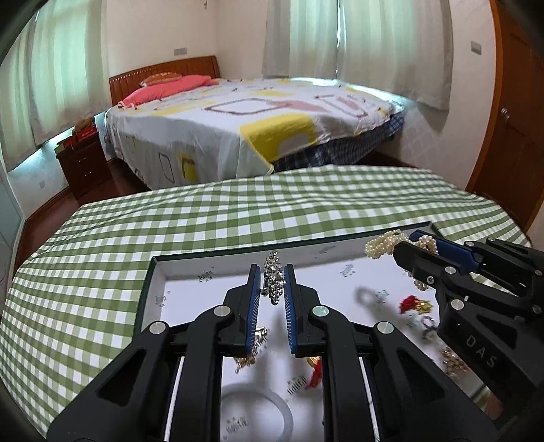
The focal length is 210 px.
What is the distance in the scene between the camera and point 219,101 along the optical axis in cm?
66.7

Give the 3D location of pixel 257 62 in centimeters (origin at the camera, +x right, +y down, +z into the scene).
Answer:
(-16.4, -168.3, 177.6)

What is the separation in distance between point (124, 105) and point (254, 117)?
1.703 meters

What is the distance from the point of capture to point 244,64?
1.876 meters

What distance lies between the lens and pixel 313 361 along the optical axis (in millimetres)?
137

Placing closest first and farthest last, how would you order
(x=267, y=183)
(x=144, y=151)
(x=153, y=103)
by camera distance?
(x=267, y=183) < (x=144, y=151) < (x=153, y=103)

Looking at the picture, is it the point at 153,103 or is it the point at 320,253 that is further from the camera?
the point at 153,103

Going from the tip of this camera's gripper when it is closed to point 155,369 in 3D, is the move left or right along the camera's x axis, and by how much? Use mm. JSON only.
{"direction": "left", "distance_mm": 37}

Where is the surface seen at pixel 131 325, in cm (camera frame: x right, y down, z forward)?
(-14.3, 10.8, 15.7)

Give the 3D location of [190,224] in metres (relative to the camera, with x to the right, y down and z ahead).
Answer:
(-0.110, 0.007, 0.269)

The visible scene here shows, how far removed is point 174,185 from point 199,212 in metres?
0.464

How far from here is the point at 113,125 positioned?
115.0cm

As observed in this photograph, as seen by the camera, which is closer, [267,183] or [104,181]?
[267,183]

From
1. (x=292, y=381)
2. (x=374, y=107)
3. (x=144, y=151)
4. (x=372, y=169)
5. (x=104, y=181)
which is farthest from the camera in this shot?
(x=104, y=181)

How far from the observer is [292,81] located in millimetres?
1478

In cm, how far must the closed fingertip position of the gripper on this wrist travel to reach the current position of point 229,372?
9.5

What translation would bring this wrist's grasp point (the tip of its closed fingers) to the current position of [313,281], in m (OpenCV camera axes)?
(0.042, 0.027, 0.070)

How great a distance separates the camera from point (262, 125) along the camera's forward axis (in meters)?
0.396

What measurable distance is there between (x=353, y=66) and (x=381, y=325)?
5.685 feet

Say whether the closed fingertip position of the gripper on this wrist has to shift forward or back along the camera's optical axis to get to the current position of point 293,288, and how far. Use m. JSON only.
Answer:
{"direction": "back", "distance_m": 0.035}

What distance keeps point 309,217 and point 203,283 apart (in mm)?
148

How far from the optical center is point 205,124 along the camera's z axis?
0.417 meters

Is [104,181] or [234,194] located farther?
[104,181]

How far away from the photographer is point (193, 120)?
0.447 meters

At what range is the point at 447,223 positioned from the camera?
0.261 m

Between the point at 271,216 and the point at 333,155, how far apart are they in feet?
1.418

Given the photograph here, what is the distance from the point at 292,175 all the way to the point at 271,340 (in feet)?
0.989
